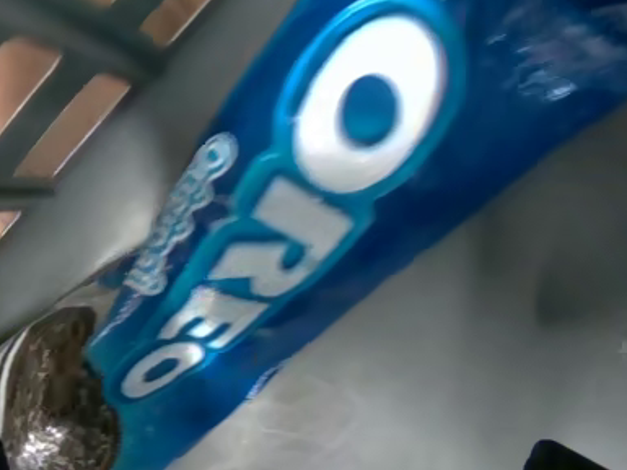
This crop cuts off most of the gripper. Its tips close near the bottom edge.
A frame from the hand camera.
Which vertical way does the arm shift, in its camera's picture, to aim straight at the blue Oreo biscuit pack at (274, 233)? Reply in plain English.
Answer:
In the wrist camera frame, the gripper points at the blue Oreo biscuit pack at (274, 233) by going up.
What's the left-right separation from the fingertips to the blue Oreo biscuit pack at (274, 233)? (in centimetres) Reply in plain English.
Answer:
With respect to the gripper tips, the lateral displacement of the blue Oreo biscuit pack at (274, 233) is 0.3 cm to the right.
Which direction and how far sideways to align the fingertips with the basket at (518, 363)? (in centimetres) Reply in plain English.
Answer:
For the fingers to line up with the basket at (518, 363), the hand should shift 6.2 cm to the right.
How far ahead, along the approach direction, is the basket at (518, 363) from the gripper fingers? (in centimetres) Reply in plain English.
Answer:
Along the gripper's pointing direction, the basket at (518, 363) lies ahead of the fingertips by 3.3 cm.
how far away is the blue Oreo biscuit pack at (274, 233) from the camera in this shot
(in centimetres) Reply in plain English.
Answer:
The range from the camera to the blue Oreo biscuit pack at (274, 233) is 9.4 cm.
